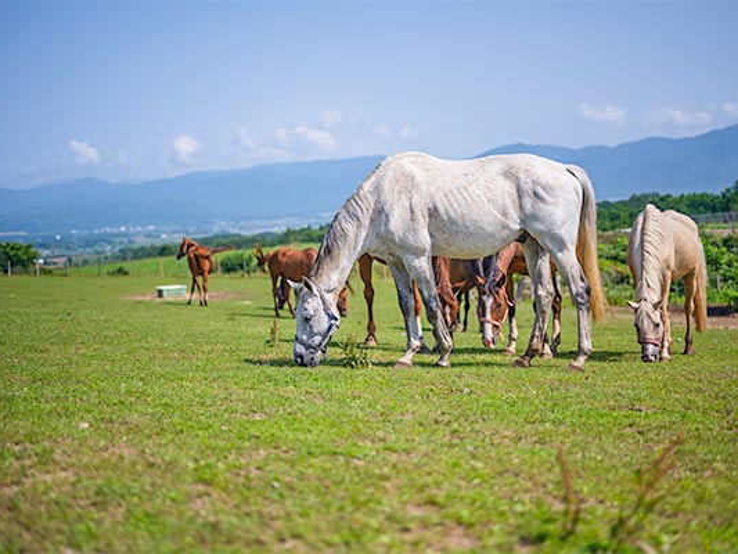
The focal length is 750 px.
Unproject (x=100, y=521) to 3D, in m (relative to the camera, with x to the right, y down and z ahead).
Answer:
(-1.67, 1.52, 4.70)

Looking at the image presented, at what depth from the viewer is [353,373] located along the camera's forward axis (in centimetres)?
991

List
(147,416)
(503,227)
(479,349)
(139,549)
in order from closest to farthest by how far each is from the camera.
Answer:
(139,549) → (147,416) → (503,227) → (479,349)

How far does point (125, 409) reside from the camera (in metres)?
7.48

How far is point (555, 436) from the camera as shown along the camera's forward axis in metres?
6.68

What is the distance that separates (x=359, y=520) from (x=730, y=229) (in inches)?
1999

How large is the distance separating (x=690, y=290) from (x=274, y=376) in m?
8.52

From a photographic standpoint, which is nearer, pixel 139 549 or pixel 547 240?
pixel 139 549

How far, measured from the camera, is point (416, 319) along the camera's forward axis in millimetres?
11140

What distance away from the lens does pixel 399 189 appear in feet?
34.2

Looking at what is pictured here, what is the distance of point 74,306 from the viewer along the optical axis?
23.1m

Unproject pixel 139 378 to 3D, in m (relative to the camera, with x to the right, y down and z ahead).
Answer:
(-2.84, 1.26, 9.34)

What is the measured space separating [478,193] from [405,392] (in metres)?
3.28

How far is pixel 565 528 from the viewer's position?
4476mm

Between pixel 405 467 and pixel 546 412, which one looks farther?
pixel 546 412

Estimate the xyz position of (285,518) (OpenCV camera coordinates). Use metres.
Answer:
(-0.52, 1.51, 4.70)

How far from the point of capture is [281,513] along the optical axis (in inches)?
188

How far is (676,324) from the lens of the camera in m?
20.0

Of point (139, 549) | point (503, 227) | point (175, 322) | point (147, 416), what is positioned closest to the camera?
point (139, 549)

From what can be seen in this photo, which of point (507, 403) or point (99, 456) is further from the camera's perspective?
point (507, 403)

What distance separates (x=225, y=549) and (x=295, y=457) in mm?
1637

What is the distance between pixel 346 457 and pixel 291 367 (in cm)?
449

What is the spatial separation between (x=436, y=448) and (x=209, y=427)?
208 cm
